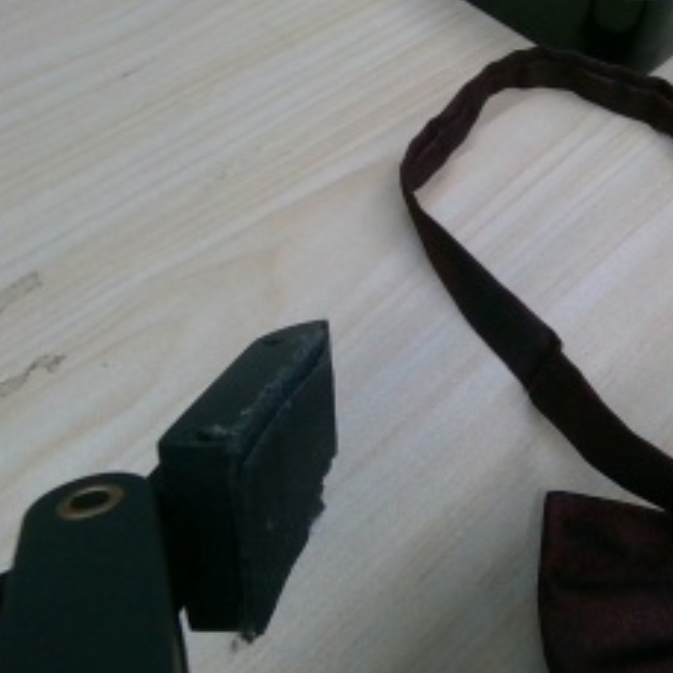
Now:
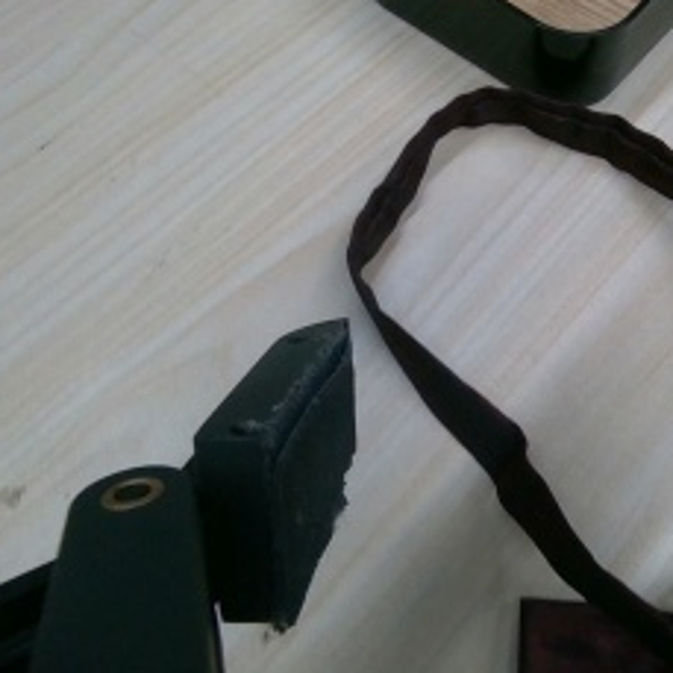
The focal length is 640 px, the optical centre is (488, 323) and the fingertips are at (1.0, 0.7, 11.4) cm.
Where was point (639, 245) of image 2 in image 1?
out of view
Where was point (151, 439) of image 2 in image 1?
[191, 324]
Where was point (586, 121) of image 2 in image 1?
[631, 84]
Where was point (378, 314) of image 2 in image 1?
[427, 226]
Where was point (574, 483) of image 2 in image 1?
[606, 392]
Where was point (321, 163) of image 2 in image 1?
[381, 105]
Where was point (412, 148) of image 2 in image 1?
[468, 91]
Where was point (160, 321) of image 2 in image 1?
[214, 224]
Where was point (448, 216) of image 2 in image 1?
[495, 158]
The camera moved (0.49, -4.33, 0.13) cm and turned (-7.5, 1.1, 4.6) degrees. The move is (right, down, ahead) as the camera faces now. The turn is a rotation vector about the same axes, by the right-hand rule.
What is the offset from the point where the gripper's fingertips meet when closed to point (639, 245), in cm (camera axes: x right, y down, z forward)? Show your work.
In image 1: out of view, so can't triangulate
Estimated depth ≈ 17.8 cm
Right of the camera = (x - centre x) × depth / focal length = (639 - 488) × 17.8 / 640 = 4.2 cm
Down from the camera = (y - centre y) × depth / focal length = (245 - 323) × 17.8 / 640 = -2.2 cm
From the fingertips = (right, down, depth) - fingertips = (4.2, -2.2, 17.8) - (1.0, 0.7, 11.4) = (3.2, -2.9, 6.4) cm
Between the fingers? no
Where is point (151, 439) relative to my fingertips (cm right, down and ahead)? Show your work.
In image 1: (191, 324)
Lens distortion: small
Corrected for the turn = (191, 324) rotated by (7.5, -1.1, -4.6) degrees = (172, 264)
Disparity in y = 264 - 439 = -175 px
Pixels from centre = 264 - 323 = -59 px
Depth = (focal length × move down - pixels from centre × move ahead) / disparity = (640 × (-4.33) - (-59) × 0.13) / (-175) = (-2771.2 - (-7.67)) / (-175) = -2763.53 / (-175) = 15.8 cm
Right of the camera = (x - centre x) × depth / focal length = (151 - 488) × 15.8 / 640 = -8.3 cm
Down from the camera = (y - centre y) × depth / focal length = (439 - 323) × 15.8 / 640 = 2.9 cm
From the fingertips = (right, down, depth) - fingertips = (-8.3, 2.9, 15.8) - (1.0, 0.7, 11.4) = (-9.3, 2.2, 4.4) cm
Between the fingers? no
